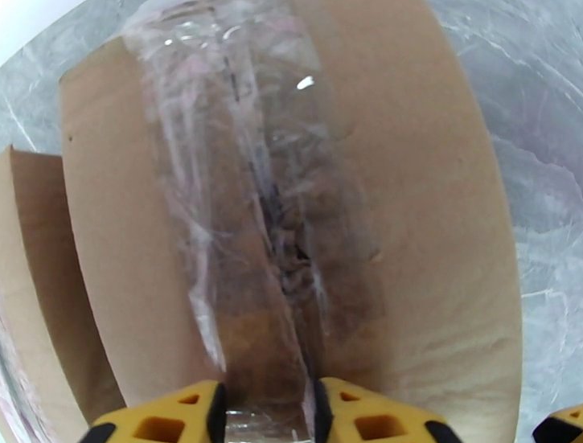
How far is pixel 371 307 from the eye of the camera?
82mm

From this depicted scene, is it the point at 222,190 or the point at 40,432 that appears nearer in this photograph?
the point at 222,190

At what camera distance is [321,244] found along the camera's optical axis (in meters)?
0.082

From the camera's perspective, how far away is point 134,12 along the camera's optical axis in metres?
0.271

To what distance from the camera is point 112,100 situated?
88mm

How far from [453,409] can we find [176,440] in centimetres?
7.6

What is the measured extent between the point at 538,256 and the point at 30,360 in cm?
34.3

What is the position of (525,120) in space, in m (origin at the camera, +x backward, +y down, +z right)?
(-0.218, -0.084, 0.197)

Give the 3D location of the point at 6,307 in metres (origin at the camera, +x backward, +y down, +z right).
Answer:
(-0.107, 0.039, -0.130)

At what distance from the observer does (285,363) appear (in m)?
0.084

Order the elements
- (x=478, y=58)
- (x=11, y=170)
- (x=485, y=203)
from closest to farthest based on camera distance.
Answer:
(x=485, y=203)
(x=11, y=170)
(x=478, y=58)

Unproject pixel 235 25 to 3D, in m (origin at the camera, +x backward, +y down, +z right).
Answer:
(-0.079, -0.053, -0.015)

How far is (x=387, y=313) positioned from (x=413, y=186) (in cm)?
3.2

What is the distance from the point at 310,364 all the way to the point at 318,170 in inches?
1.96

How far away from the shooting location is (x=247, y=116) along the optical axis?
81 millimetres

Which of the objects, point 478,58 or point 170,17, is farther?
point 478,58

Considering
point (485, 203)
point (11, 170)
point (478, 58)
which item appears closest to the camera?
point (485, 203)

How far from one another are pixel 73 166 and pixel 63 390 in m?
0.091

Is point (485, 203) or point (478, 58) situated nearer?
point (485, 203)

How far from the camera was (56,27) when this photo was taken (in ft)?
0.958

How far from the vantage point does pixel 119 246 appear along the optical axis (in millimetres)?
90

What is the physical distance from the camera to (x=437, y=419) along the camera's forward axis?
0.205ft

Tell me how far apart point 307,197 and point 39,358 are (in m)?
0.129
